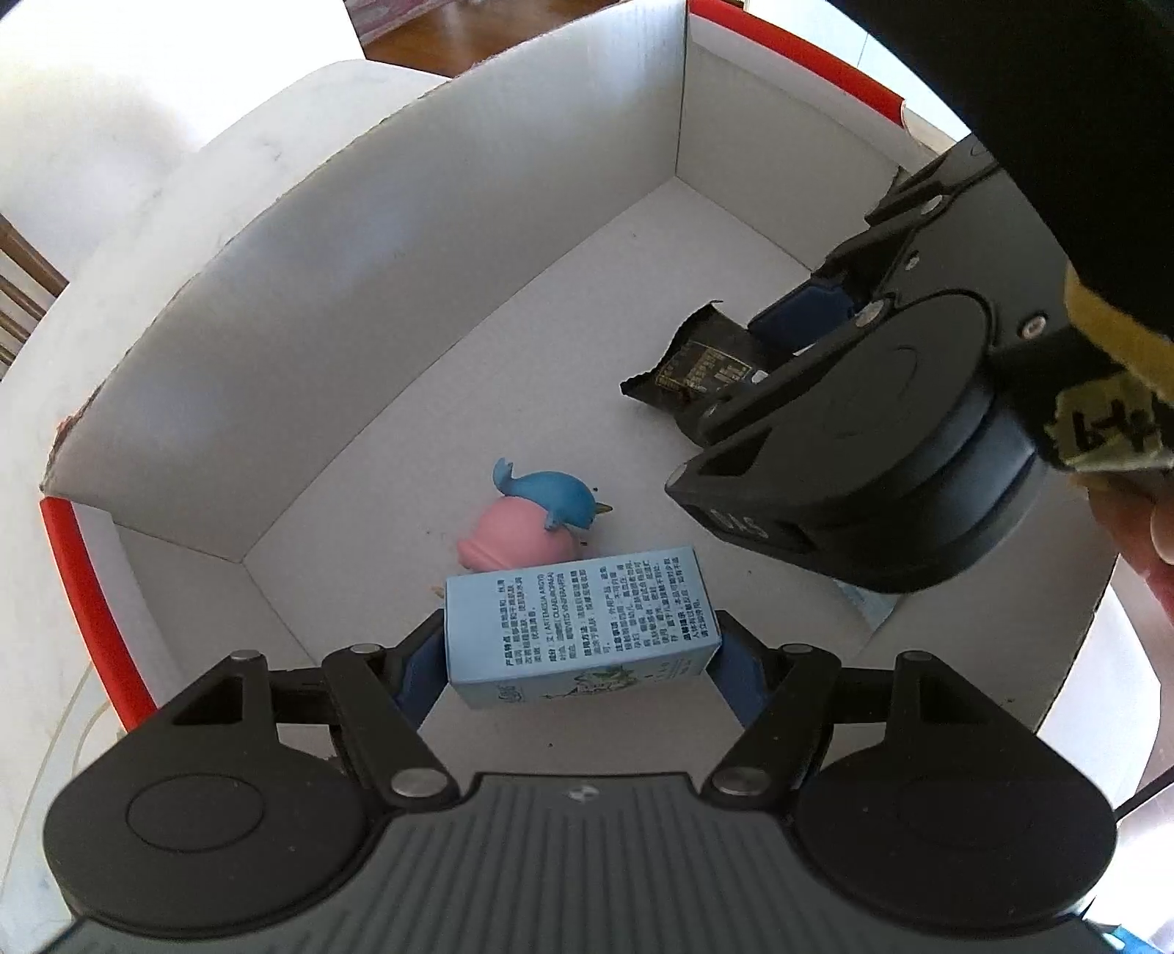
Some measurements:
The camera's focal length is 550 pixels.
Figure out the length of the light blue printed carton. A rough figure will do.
62 millimeters
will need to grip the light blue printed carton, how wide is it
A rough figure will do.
32 millimeters
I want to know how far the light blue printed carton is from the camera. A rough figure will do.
125 millimeters
